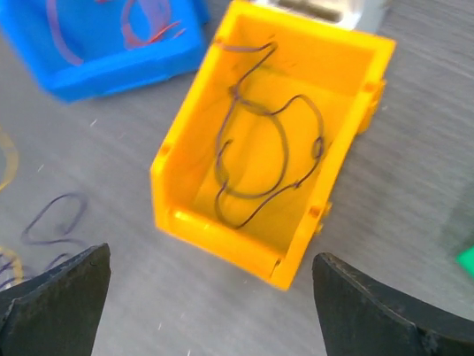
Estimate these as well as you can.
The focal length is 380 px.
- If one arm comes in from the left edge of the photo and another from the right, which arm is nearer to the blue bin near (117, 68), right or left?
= left
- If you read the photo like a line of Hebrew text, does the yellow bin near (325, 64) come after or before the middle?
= before
